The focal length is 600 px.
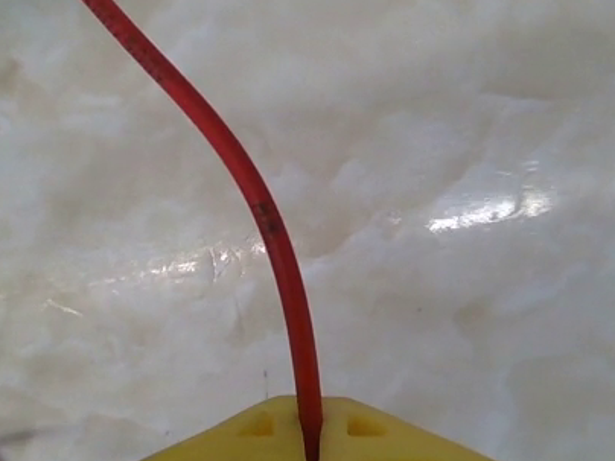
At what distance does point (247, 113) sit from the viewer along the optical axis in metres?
0.187

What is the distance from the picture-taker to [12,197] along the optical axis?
193 millimetres

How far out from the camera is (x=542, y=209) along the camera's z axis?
184 mm

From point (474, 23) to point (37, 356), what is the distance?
0.175 meters

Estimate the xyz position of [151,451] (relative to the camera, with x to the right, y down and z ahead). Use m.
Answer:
(-0.050, 0.071, 0.196)

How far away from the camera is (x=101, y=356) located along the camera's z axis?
0.195m

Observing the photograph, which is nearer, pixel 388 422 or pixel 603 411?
pixel 388 422

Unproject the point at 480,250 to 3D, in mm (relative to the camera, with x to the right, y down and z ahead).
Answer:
(53, 6, 186)

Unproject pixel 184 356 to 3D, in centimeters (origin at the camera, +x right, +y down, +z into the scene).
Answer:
(-3.9, 4.0, 19.3)

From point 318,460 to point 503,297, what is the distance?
12.8cm

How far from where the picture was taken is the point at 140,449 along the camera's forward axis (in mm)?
196

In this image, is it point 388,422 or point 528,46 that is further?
point 528,46

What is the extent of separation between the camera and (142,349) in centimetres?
19.4

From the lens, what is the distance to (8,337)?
0.644ft

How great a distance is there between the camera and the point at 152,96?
0.189 m

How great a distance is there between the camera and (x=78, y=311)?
0.194 meters

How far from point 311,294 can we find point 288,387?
30 mm

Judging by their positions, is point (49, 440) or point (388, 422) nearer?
point (388, 422)

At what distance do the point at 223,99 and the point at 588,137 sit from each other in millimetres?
113

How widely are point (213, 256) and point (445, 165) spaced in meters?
0.078

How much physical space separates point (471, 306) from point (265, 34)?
0.349ft
